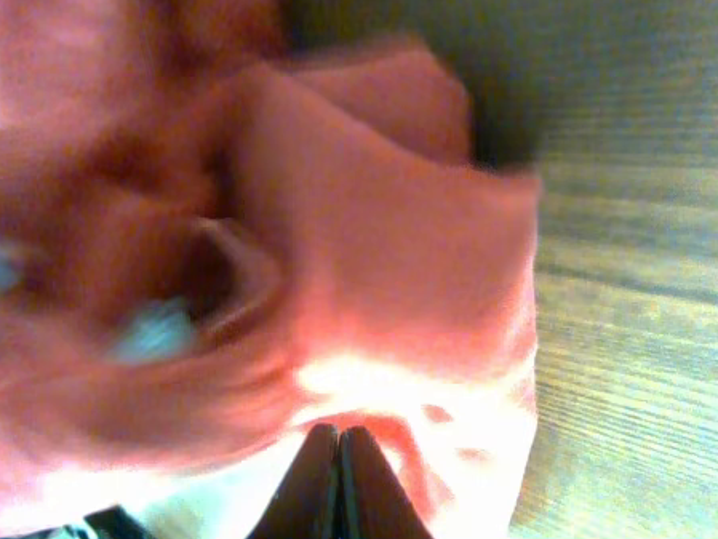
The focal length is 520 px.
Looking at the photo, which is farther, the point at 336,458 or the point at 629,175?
the point at 629,175

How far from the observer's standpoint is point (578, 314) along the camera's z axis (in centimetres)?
12.8

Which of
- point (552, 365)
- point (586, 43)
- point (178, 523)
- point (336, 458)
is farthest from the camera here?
point (178, 523)

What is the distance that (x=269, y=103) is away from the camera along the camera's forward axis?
12.2 centimetres

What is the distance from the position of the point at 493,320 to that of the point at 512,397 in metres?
0.03

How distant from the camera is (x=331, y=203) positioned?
0.12 m

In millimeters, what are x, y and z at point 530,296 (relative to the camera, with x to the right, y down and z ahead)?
(38, 6, 118)

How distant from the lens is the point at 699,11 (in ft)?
0.31

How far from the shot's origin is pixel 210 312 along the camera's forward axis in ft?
0.40

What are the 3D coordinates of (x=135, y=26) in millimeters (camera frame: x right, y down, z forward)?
(-57, -61, 127)

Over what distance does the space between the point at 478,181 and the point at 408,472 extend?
87 millimetres

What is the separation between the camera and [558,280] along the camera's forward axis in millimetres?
129

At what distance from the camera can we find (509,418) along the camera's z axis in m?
0.13

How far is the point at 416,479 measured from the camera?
15.1 cm

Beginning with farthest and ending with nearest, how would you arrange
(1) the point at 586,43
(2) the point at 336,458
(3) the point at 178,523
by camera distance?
(3) the point at 178,523, (1) the point at 586,43, (2) the point at 336,458

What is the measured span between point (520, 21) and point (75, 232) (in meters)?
0.11

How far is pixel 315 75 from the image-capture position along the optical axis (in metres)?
0.12

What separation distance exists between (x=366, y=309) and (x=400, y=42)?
0.07 meters

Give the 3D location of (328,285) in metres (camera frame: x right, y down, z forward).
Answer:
(-0.007, 0.004, 0.117)

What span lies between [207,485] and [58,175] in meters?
0.26

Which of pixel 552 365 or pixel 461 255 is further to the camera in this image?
pixel 552 365

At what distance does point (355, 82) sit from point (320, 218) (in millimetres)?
33

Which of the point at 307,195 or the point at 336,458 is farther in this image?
the point at 307,195
